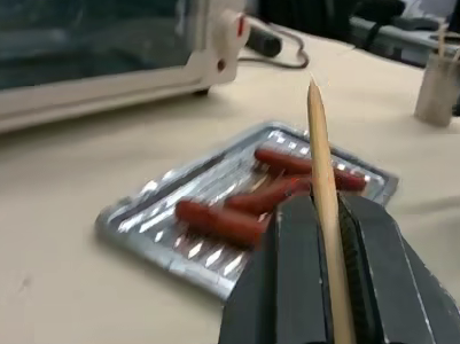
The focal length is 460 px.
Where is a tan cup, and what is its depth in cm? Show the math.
Position in the image: (445, 75)
Edge pixels: (429, 124), (451, 59)
Size in the image = √((451 − 429)² + (124 − 59)²) = 69 px
Physical size ≈ 8.2 cm
Depth = focal length × physical size ÷ size in the image = 460 × 8.2 ÷ 69 = 54.7 cm
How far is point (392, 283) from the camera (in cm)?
6.8
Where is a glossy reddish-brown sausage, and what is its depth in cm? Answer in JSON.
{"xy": [262, 201], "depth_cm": 30.1}
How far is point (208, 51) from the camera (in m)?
0.449
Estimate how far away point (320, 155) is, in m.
0.114
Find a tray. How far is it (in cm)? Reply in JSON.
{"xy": [139, 224], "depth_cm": 27.6}
